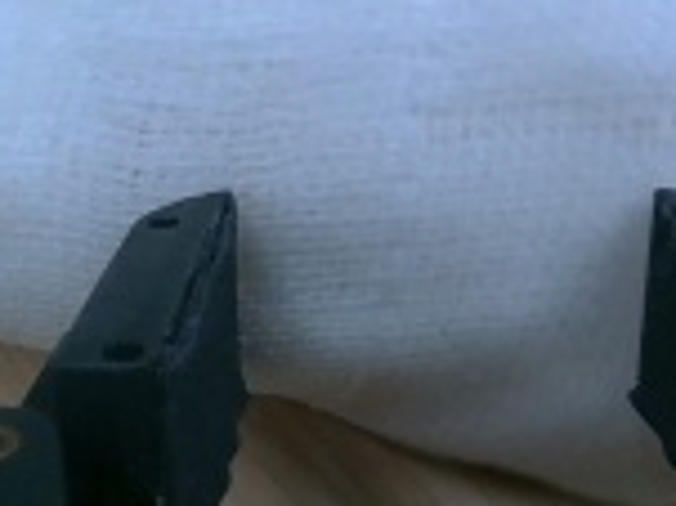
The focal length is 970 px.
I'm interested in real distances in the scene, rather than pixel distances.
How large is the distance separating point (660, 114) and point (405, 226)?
2.9cm

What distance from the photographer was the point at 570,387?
10.1 cm

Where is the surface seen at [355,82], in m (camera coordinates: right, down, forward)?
(0.002, -0.016, 0.093)

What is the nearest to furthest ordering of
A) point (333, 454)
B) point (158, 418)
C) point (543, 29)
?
point (158, 418) → point (543, 29) → point (333, 454)

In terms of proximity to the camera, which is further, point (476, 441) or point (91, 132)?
point (476, 441)

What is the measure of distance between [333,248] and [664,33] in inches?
1.51

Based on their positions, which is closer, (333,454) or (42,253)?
(42,253)

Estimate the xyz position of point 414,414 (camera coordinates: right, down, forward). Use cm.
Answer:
(1.0, 2.0, 12.4)

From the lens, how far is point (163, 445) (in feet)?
0.225

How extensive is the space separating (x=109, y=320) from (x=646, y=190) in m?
0.053

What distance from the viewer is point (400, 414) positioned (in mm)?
125

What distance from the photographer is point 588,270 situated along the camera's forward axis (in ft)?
0.314

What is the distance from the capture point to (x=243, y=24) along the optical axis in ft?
0.305

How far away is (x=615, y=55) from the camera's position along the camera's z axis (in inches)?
3.61

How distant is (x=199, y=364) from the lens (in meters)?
0.076

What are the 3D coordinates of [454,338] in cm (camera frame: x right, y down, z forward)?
(1.4, 1.0, 11.5)

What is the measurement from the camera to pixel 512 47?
0.300ft

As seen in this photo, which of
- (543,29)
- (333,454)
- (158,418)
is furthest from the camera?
(333,454)

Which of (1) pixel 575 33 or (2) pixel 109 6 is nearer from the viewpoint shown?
(1) pixel 575 33

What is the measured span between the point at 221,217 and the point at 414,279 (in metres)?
0.030

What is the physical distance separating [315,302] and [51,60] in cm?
4.4

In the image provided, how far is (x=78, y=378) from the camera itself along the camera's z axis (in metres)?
0.068

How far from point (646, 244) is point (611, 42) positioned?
0.020 meters
